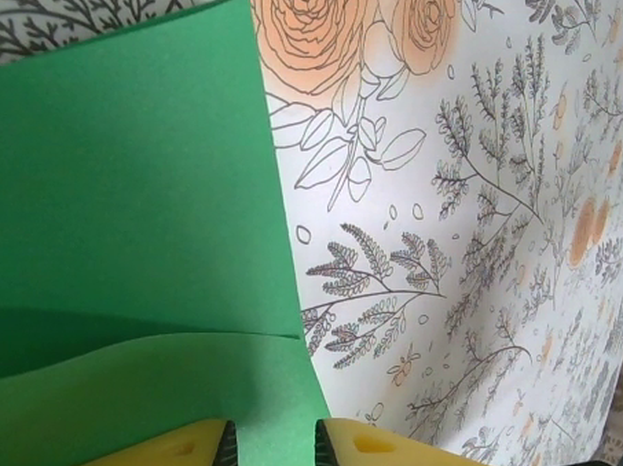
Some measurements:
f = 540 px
Between the paper near (55, 190) and the point at (37, 154), how far is it, in centimetres?

approx. 0.5 centimeters

camera distance: the point at (598, 337) less than the paper near (55, 190)?

nope

Could you estimate how far the point at (77, 35) is from the camera, in centimetres?

approx. 6.4 centimeters

I want to know how far the point at (300, 378) is from the camera. Measure in centimetres.

approx. 10.7 centimeters

